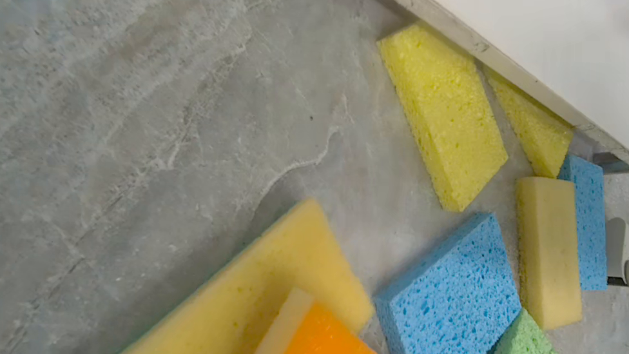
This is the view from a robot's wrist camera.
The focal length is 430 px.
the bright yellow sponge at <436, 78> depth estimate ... 294mm
